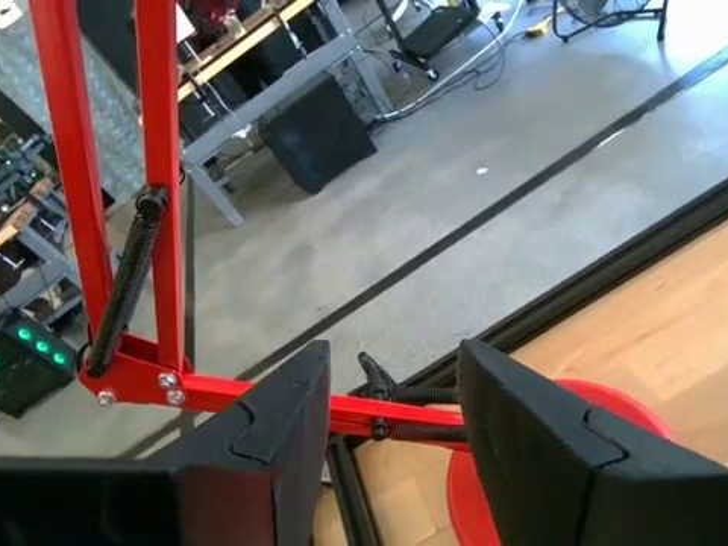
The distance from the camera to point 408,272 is 6.1 feet.
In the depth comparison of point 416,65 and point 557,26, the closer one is point 557,26.
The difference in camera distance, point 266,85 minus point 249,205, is -1.6 feet.
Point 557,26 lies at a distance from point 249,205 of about 6.4 feet.
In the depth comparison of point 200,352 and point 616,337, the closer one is point 616,337.
